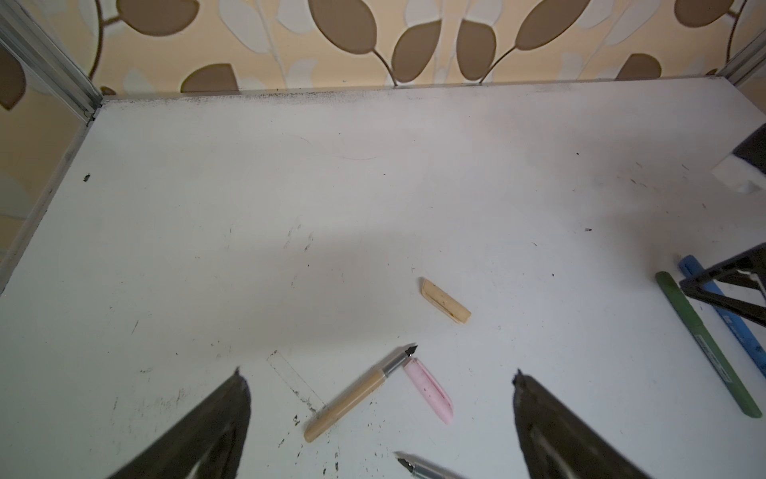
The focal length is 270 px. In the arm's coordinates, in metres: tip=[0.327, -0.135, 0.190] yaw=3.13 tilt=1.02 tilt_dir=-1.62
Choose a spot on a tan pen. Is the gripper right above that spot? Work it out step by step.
Tan pen: at (344, 404)
Spot straight below the gripper: (367, 406)
Offset right in the picture: about -0.021 m
Offset up in the picture: about 0.002 m
Picture right, in the arm's axes = (cos(yaw), sin(yaw)) = (cos(3.13), sin(3.13)) = (-1.000, 0.012)
Picture up, in the arm's axes = (-sin(yaw), cos(yaw)) = (-0.012, -1.000)
Move = offset right * picture right + offset up * picture up = -0.021 * (-1.000, 0.012) + 0.002 * (-0.012, -1.000) = (0.021, -0.002) m
New position = tip + move = (0.327, -0.135) + (0.021, -0.002) = (0.348, -0.137) m
Length of the move = sqrt(0.021^2 + (-0.002)^2) = 0.021 m
Lined up (within 0.02 m)? 0.021 >= 0.02, so no
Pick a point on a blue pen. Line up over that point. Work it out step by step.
Blue pen: at (690, 266)
Spot straight below the gripper: (367, 406)
Offset right in the picture: about 0.380 m
Offset up in the picture: about 0.130 m
Picture right, in the arm's axes = (cos(yaw), sin(yaw)) = (cos(3.13), sin(3.13)) = (-1.000, 0.012)
Picture up, in the arm's axes = (-sin(yaw), cos(yaw)) = (-0.012, -1.000)
Move = offset right * picture right + offset up * picture up = 0.380 * (-1.000, 0.012) + 0.130 * (-0.012, -1.000) = (-0.382, -0.125) m
New position = tip + move = (0.327, -0.135) + (-0.382, -0.125) = (-0.055, -0.260) m
Length of the move = sqrt((-0.382)^2 + (-0.125)^2) = 0.402 m
Lined up before moving (within 0.02 m)? 0.402 >= 0.02, so no
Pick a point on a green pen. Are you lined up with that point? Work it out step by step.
Green pen: at (687, 315)
Spot straight below the gripper: (367, 406)
Offset right in the picture: about 0.346 m
Offset up in the picture: about 0.077 m
Picture right, in the arm's axes = (cos(yaw), sin(yaw)) = (cos(3.13), sin(3.13)) = (-1.000, 0.012)
Picture up, in the arm's axes = (-sin(yaw), cos(yaw)) = (-0.012, -1.000)
Move = offset right * picture right + offset up * picture up = 0.346 * (-1.000, 0.012) + 0.077 * (-0.012, -1.000) = (-0.347, -0.073) m
New position = tip + move = (0.327, -0.135) + (-0.347, -0.073) = (-0.020, -0.208) m
Length of the move = sqrt((-0.347)^2 + (-0.073)^2) = 0.355 m
Lined up (within 0.02 m)? 0.355 >= 0.02, so no
